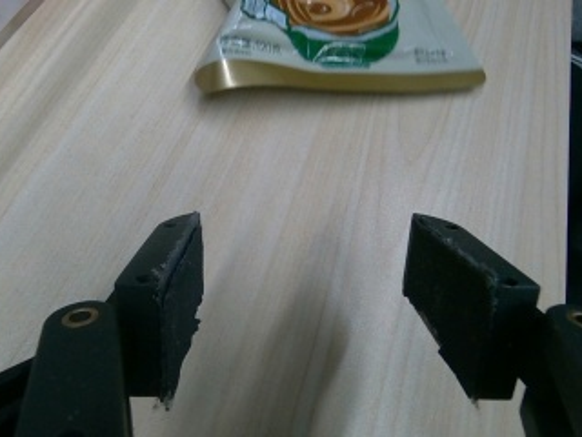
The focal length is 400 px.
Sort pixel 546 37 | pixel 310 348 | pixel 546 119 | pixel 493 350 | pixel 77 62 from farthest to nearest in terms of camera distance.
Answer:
pixel 546 37 > pixel 546 119 > pixel 77 62 > pixel 310 348 > pixel 493 350

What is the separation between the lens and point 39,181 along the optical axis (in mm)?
123

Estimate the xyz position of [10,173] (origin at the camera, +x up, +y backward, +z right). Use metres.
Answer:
(0.014, -0.121, -0.091)

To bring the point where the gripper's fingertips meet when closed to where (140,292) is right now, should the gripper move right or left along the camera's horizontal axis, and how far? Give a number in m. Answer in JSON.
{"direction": "left", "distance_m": 0.029}

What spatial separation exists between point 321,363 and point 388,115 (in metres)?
0.099

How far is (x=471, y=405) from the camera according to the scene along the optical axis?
4.85 inches

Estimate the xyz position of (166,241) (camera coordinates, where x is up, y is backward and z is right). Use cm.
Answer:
(-0.5, -8.1, -2.6)

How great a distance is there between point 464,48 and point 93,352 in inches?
7.63

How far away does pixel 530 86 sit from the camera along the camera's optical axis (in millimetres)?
184

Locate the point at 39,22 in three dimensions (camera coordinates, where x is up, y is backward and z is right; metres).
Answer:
(0.075, -0.145, -0.097)

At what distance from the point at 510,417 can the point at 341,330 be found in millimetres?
56

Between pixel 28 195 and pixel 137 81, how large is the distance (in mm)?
57

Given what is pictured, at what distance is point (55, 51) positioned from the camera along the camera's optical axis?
0.142 meters

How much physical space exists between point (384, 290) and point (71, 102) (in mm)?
127

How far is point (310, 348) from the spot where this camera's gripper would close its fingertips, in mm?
34

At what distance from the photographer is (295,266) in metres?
0.129

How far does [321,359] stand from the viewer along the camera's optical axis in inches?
4.71

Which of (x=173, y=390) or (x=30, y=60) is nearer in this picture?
(x=173, y=390)

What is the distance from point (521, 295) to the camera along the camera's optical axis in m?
0.070

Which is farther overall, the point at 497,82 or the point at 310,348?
the point at 497,82

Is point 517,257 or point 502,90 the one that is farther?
point 502,90

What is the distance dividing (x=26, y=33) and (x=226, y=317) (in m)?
0.130

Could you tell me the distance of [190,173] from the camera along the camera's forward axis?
134 mm

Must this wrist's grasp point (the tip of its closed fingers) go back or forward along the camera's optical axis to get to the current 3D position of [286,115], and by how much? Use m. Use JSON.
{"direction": "forward", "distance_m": 0.039}

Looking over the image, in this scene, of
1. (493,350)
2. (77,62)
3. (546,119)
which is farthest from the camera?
(546,119)

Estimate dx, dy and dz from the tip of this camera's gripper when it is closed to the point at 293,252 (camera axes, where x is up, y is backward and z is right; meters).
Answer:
(-0.005, -0.018, -0.004)

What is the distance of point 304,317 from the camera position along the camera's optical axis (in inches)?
4.87
